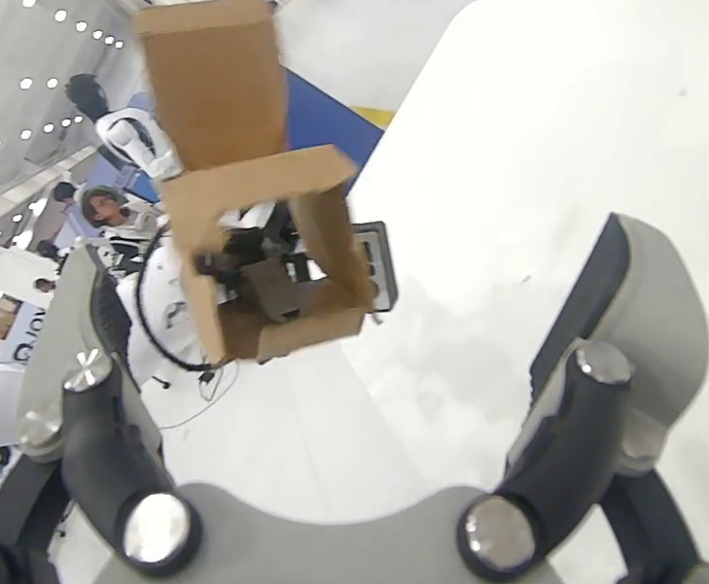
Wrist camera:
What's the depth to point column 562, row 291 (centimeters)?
Depth: 41.4 centimeters.
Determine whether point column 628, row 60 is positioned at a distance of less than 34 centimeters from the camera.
No
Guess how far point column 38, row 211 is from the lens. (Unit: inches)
That's 216.4 inches.
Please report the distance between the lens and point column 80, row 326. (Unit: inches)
3.7 inches.
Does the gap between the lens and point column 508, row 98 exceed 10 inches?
Yes
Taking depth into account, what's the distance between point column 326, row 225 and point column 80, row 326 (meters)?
About 0.148 meters, straight-line.
